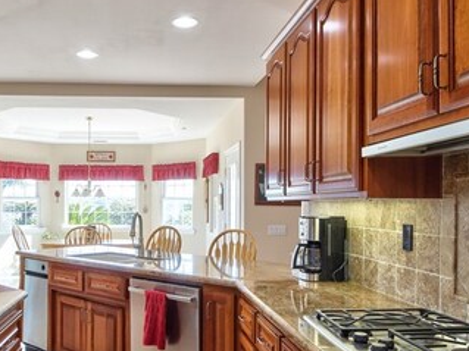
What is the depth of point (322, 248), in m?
2.420
